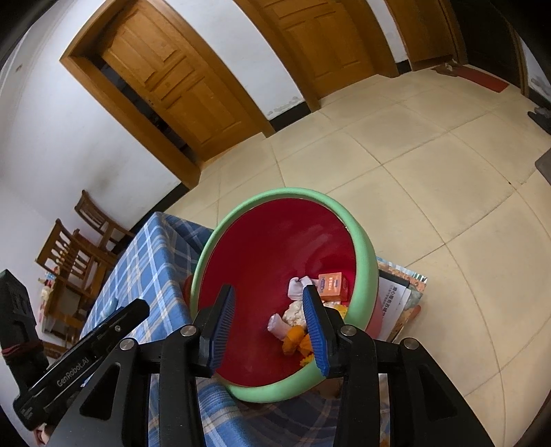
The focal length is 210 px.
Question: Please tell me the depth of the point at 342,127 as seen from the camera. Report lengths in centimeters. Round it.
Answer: 122 centimeters

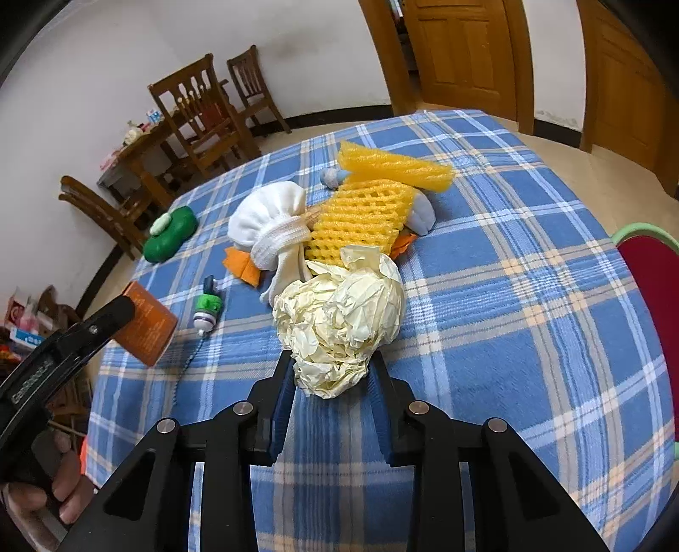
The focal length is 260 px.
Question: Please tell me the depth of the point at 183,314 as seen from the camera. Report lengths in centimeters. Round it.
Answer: 22 centimeters

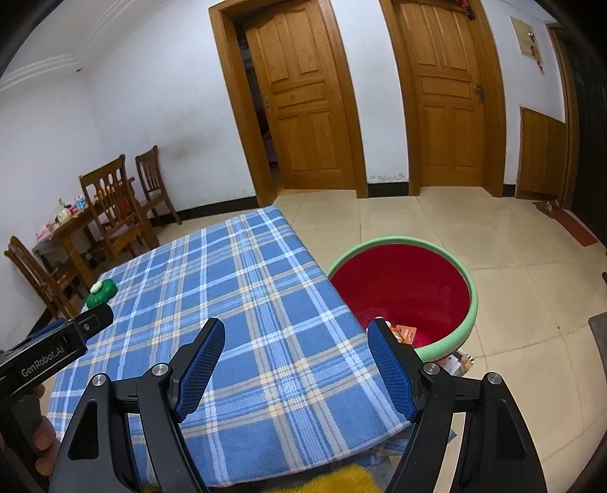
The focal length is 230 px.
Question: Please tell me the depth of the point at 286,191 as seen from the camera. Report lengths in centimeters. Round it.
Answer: 239 centimeters

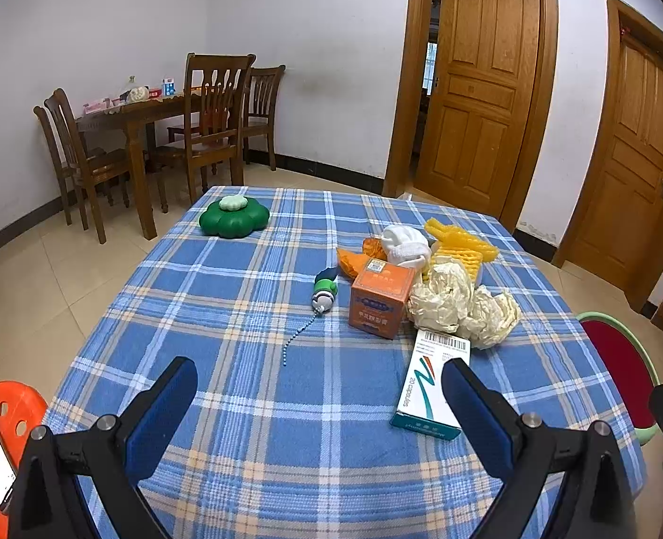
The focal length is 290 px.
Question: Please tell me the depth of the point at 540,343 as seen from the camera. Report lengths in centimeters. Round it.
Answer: 25 centimeters

